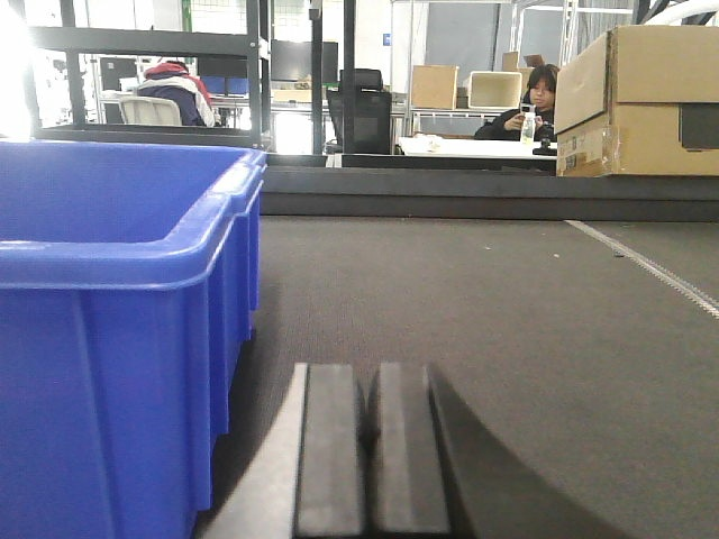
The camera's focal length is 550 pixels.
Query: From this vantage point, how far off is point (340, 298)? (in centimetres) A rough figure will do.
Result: approx. 62 cm
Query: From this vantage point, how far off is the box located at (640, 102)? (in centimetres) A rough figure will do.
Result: approx. 98 cm
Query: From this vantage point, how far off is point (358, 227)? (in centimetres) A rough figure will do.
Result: approx. 93 cm
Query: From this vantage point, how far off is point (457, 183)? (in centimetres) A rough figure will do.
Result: approx. 99 cm
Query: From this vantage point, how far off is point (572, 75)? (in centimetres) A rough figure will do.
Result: approx. 115 cm
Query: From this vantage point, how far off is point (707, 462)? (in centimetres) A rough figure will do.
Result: approx. 37 cm
